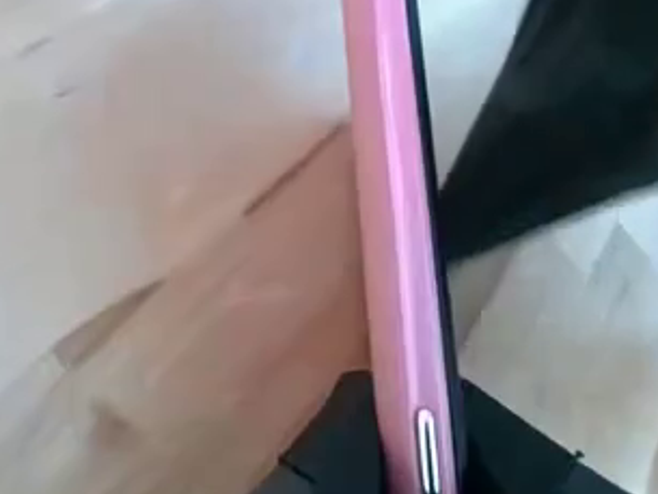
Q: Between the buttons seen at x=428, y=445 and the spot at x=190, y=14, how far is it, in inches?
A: 3.4 in
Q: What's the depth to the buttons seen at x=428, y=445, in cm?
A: 7.3 cm
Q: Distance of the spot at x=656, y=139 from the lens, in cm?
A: 13.4 cm
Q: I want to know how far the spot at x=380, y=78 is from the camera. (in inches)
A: 3.1 in
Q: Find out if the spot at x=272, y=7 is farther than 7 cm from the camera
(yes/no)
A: yes
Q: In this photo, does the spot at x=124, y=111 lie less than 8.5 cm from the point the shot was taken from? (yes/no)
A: no
